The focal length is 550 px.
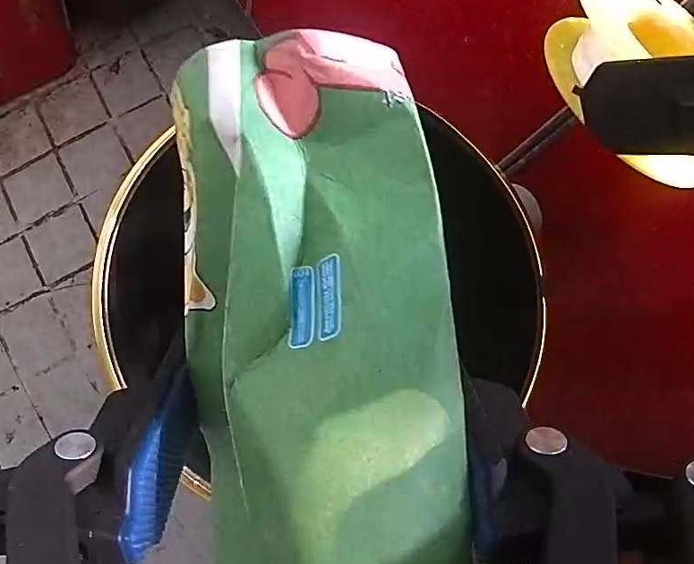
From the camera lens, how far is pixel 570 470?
2.92 inches

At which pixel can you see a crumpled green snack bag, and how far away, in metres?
(339,337), 0.082 metres

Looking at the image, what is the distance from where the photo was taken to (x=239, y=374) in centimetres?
8.5

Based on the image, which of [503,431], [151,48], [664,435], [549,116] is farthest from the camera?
[151,48]

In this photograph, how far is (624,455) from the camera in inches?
20.62

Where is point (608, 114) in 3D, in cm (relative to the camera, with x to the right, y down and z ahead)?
(5.1, -3.0, 9.4)

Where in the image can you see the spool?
(626, 51)

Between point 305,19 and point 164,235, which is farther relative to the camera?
point 305,19

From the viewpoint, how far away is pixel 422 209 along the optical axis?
0.09 meters

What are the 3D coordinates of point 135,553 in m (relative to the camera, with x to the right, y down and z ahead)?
(-0.028, 0.039, 0.066)

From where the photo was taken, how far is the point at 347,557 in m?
0.07

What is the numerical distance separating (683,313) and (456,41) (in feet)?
0.92

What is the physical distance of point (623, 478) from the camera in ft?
0.25

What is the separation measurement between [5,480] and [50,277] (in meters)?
0.75

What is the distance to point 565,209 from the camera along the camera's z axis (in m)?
0.41

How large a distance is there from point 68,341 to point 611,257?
0.68m

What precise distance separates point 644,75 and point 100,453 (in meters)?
0.11

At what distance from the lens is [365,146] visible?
0.311 ft

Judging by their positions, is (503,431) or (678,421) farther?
(678,421)
